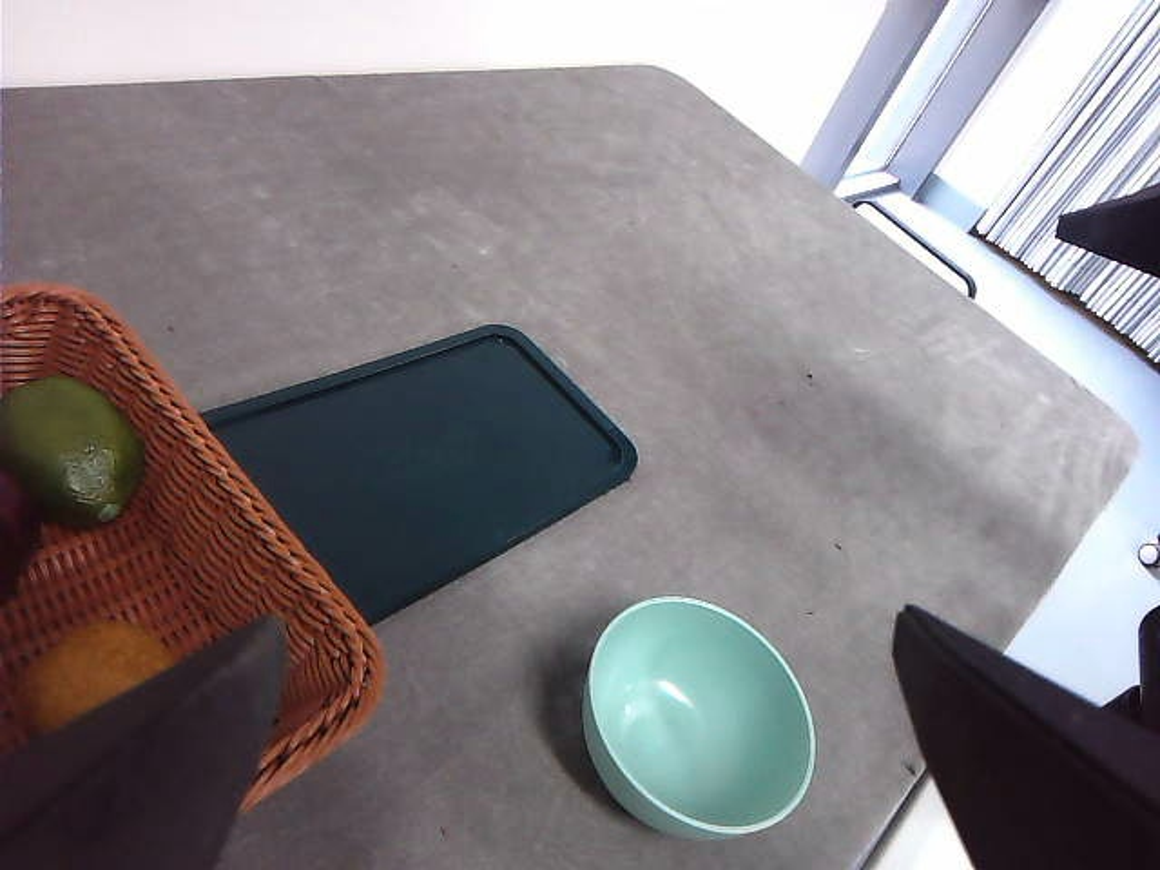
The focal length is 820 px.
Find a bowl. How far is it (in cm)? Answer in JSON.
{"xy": [698, 724], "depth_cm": 44.9}
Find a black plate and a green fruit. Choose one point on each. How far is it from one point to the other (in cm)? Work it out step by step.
Black plate: at (412, 463), depth ≈ 51.1 cm
Green fruit: at (75, 452), depth ≈ 37.3 cm
Difference in the image plane ≈ 12.1 cm
Depth difference = 51.1 - 37.3 = 13.8 cm
Straight-line distance = √(difference in the image plane² + depth difference²) = √(12.1² + 13.8²) = 18.4 cm
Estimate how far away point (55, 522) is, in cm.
39.0
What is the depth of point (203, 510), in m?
0.391
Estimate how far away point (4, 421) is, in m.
0.371
